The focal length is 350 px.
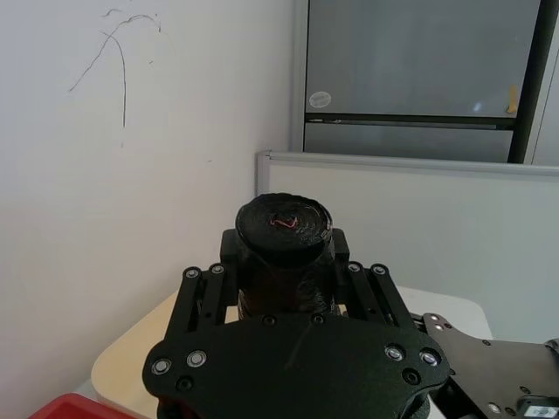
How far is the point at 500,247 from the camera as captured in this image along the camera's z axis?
76.5 centimetres

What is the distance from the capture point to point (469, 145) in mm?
1062

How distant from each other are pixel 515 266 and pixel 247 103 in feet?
2.34

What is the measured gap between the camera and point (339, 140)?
3.792 feet

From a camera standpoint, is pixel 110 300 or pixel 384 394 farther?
pixel 110 300

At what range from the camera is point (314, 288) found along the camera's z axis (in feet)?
0.53

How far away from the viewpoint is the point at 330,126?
1.15 metres

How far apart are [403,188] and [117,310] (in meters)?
0.63

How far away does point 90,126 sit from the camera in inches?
15.56

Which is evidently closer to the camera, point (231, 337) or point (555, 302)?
point (231, 337)

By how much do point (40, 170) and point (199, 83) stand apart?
1.086 ft

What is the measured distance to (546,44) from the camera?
0.94m

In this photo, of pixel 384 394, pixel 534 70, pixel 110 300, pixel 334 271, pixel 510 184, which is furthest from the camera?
pixel 534 70

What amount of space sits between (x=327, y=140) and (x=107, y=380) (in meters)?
0.96

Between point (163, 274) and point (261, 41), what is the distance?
602mm

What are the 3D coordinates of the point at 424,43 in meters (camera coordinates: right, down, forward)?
(0.442, -0.508, 1.031)

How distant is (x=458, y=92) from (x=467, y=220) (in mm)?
478

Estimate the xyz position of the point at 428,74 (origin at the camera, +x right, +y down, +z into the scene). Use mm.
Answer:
(459, -418, 1047)

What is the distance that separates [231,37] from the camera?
0.69 meters

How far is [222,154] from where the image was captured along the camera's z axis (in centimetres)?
71.3

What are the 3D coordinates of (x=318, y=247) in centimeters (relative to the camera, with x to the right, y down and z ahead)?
(1.8, 1.6, 15.6)

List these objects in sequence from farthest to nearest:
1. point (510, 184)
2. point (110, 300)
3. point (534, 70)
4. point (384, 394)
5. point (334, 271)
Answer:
point (534, 70) → point (510, 184) → point (110, 300) → point (334, 271) → point (384, 394)
